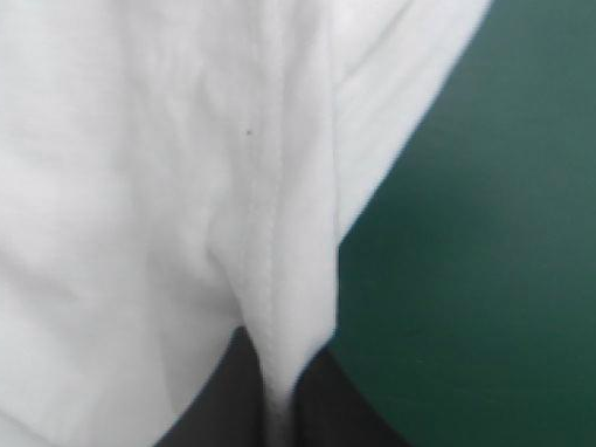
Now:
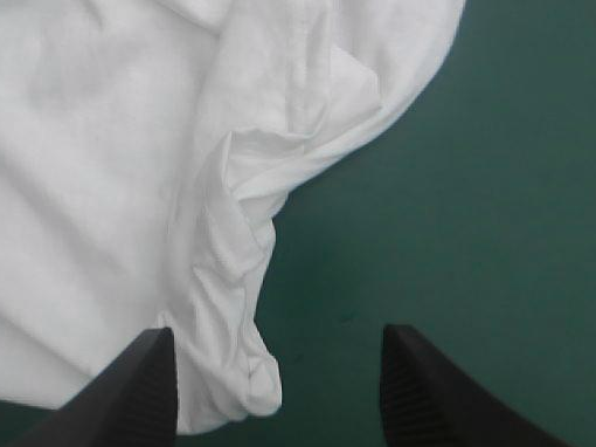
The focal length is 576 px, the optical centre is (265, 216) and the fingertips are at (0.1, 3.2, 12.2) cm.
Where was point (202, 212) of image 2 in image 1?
[174, 196]
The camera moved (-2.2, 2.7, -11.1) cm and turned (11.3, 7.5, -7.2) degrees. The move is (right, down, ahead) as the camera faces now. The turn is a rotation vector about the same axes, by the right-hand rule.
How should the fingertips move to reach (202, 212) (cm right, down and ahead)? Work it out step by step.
In image 1: (174, 196)
Lens distortion: small
With the camera's turn undone = (174, 196) rotated by (-11.3, -7.5, 7.2) degrees = (89, 295)
Parallax in x = 89 − 202 = -113 px
Pixels from centre = 89 − 265 = -176 px
Depth = (focal length × move right − pixels from centre × move ahead) ÷ parallax = (576 × (-2.2) − (-176) × (-11.1)) ÷ (-113) = (-1267.2 − 1953.6) ÷ (-113) = -3220.8 ÷ (-113) = 28.5 cm
Right of the camera = (x − centre x) × depth ÷ focal length = (202 − 265) × 28.5 ÷ 576 = -3.1 cm
Down from the camera = (y − centre y) × depth ÷ focal length = (212 − 216) × 28.5 ÷ 576 = -0.2 cm
From the fingertips = (right, down, depth) − fingertips = (-3.1, -0.2, 28.5) − (0.1, 3.2, 12.2) = (-3.2, -3.4, 16.3) cm
If I closed now, would that point be between the fingertips? no
